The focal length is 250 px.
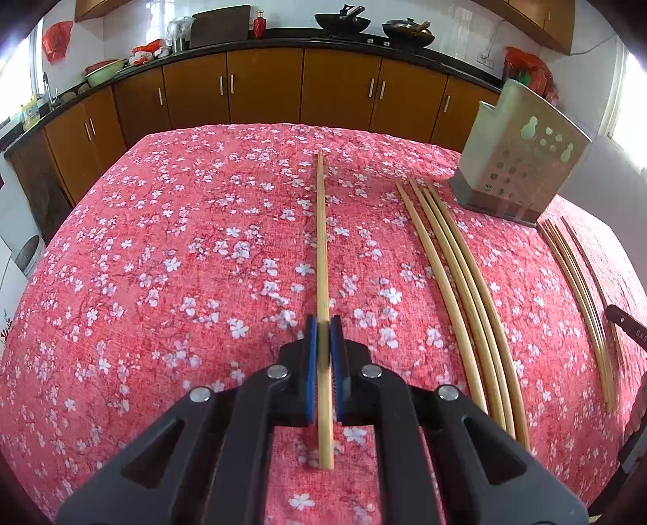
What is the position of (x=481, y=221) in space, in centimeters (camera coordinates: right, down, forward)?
(15.8, -4.2, 20.8)

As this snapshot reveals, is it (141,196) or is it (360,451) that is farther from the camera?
(141,196)

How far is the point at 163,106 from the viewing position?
3.113ft

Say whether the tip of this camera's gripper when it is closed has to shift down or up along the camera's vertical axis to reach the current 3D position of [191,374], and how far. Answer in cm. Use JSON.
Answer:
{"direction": "down", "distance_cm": 2.1}

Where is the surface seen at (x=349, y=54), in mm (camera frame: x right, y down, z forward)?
(127, -982, 852)

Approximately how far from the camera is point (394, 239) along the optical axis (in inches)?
6.95

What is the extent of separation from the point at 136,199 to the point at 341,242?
0.197 meters

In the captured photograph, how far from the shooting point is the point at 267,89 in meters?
0.984

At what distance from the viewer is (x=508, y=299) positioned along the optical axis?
151 mm

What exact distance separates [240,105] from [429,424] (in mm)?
1376

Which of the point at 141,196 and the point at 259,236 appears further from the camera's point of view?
the point at 141,196

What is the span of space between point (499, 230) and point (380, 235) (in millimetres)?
140

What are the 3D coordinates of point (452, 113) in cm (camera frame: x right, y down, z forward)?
(72.2, -83.8, 105.9)

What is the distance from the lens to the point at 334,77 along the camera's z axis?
0.952 metres

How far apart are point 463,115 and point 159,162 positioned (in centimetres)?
148.3

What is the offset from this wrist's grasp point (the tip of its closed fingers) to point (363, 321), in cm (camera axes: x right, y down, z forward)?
(2.3, -0.3, 0.3)

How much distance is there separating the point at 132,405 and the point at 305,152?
26.4 centimetres

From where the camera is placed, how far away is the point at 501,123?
0.144m

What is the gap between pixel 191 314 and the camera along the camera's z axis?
124mm

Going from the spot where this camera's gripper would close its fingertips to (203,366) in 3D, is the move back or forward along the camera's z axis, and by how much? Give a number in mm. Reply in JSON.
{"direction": "back", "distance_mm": 23}

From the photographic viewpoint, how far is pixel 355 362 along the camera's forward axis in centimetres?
8.1

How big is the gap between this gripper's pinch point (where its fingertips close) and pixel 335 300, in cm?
1.9

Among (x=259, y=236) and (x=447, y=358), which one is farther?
(x=259, y=236)

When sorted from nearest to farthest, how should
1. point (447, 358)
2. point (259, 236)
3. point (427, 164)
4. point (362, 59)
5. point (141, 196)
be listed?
point (447, 358)
point (259, 236)
point (141, 196)
point (427, 164)
point (362, 59)

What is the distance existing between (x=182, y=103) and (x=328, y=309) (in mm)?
1417

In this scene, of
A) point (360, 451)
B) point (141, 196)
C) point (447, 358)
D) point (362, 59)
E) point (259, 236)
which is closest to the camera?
point (360, 451)

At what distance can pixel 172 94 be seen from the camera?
0.903 meters
